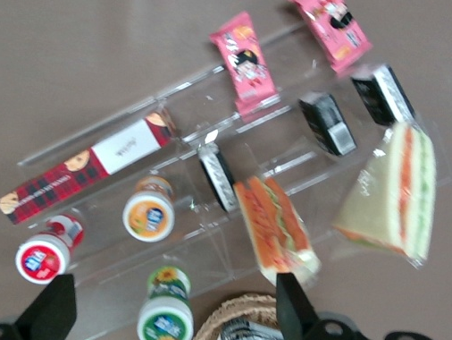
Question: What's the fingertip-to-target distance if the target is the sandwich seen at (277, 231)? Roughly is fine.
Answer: About 19 centimeters.

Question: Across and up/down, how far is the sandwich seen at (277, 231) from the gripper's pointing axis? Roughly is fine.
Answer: 8 centimeters to the right and 4 centimeters down.

